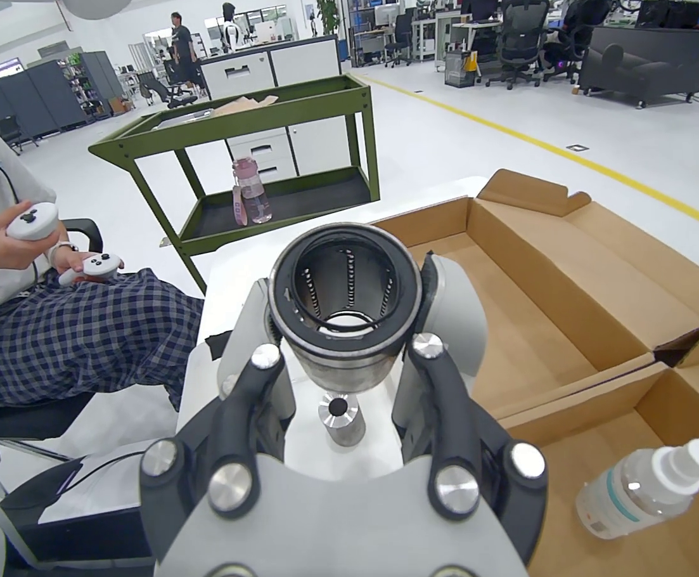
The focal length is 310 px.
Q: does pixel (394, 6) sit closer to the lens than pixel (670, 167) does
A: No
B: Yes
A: A
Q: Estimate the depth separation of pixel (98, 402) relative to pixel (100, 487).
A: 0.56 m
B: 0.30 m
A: A
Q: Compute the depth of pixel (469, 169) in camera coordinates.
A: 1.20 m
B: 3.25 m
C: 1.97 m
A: C
